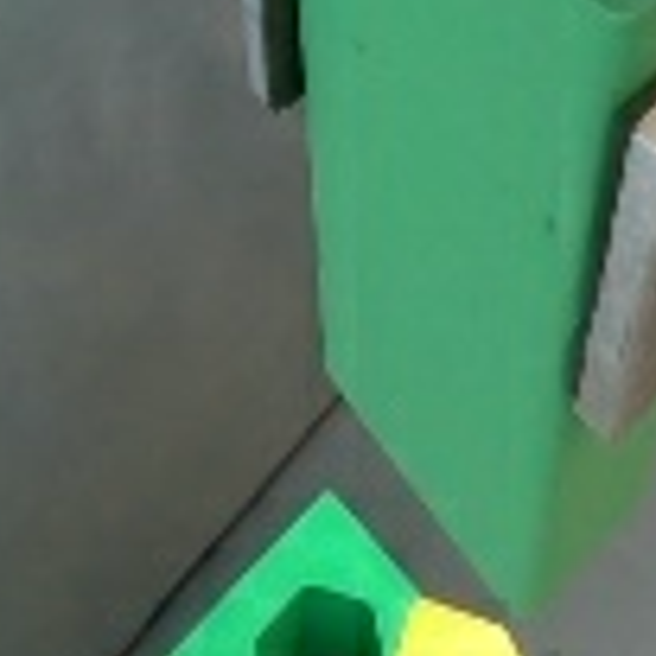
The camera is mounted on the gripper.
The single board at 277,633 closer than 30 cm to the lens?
No.

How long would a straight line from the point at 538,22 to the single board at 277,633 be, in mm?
Approximately 314 mm.

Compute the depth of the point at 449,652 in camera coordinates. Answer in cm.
Approximately 32.9 cm.

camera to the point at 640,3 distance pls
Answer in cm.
Approximately 10.8 cm.

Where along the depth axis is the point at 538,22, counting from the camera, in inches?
Approximately 4.6 in.

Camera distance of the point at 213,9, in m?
Approximately 0.475 m.

